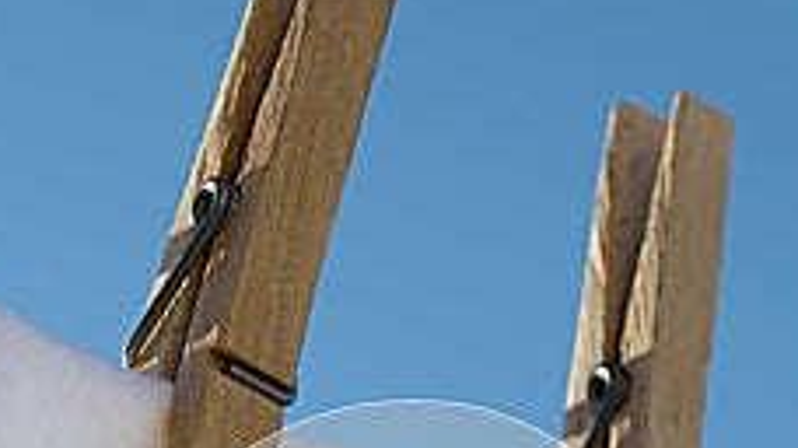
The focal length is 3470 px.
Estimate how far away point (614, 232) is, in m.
0.43
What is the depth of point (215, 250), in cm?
39.5
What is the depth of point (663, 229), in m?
0.42
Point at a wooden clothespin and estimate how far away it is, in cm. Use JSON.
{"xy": [260, 229], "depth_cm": 38.5}
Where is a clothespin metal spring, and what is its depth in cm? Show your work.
Pixel: (190, 253)
Edge pixels: (127, 365), (229, 180)
Size in pixels = sqrt((229 - 127)^2 + (365 - 180)^2) = 211 px
True size ≈ 2.4 cm
Distance from the camera = focal length * true size / size in pixels = 3470 * 2.4 / 211 = 39.5 cm
